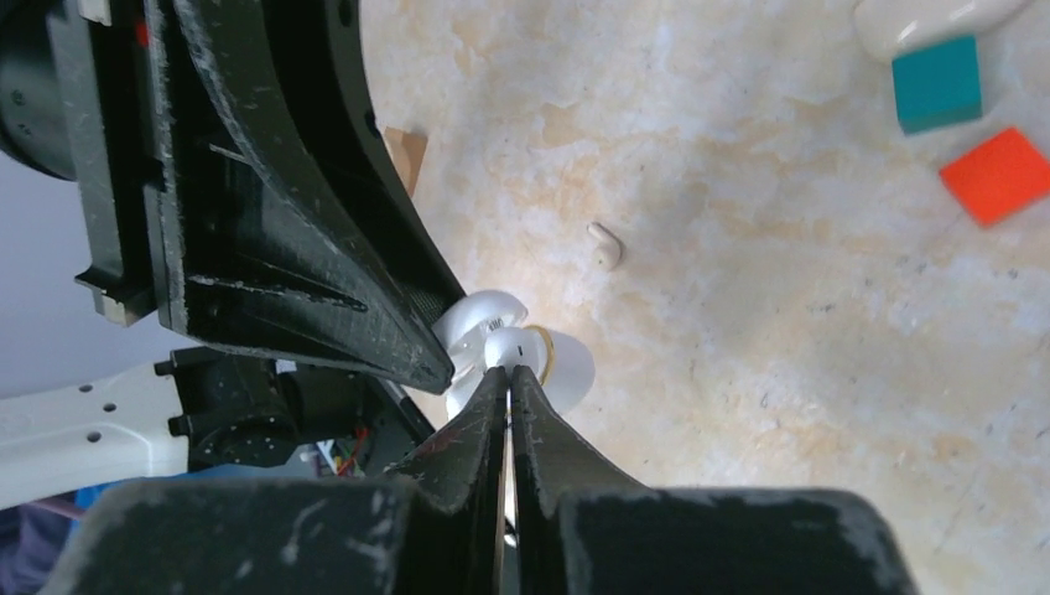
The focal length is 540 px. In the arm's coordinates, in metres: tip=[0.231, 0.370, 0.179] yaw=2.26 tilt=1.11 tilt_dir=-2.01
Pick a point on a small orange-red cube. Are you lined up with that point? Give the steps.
Small orange-red cube: pixel (997, 179)
Going straight down, the gripper lands at: (583, 370)
Offset right in the picture: about 0.109 m
Offset up in the picture: about 0.067 m
Picture right, in the arm's axes = (cos(yaw), sin(yaw)) = (cos(2.26), sin(2.26)) = (-0.636, 0.772)
Picture up, in the arm's axes = (-sin(yaw), cos(yaw)) = (-0.772, -0.636)
Move = offset right * picture right + offset up * picture up = 0.109 * (-0.636, 0.772) + 0.067 * (-0.772, -0.636) = (-0.121, 0.042) m
Goal = tip + move = (0.231, 0.370) + (-0.121, 0.042) = (0.110, 0.412) m
Distance to move = sqrt((-0.121)^2 + 0.042^2) = 0.128 m
Lined up (within 0.02 m)? 0.128 >= 0.02, so no
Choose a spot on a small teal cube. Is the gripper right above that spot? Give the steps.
Small teal cube: pixel (935, 71)
Going straight down, the gripper lands at: (583, 370)
Offset right in the picture: about 0.093 m
Offset up in the picture: about 0.111 m
Picture right, in the arm's axes = (cos(yaw), sin(yaw)) = (cos(2.26), sin(2.26)) = (-0.636, 0.772)
Picture up, in the arm's axes = (-sin(yaw), cos(yaw)) = (-0.772, -0.636)
Move = offset right * picture right + offset up * picture up = 0.093 * (-0.636, 0.772) + 0.111 * (-0.772, -0.636) = (-0.145, 0.001) m
Goal = tip + move = (0.231, 0.370) + (-0.145, 0.001) = (0.086, 0.371) m
Distance to move = sqrt((-0.145)^2 + 0.001^2) = 0.145 m
Lined up (within 0.02 m)? 0.145 >= 0.02, so no
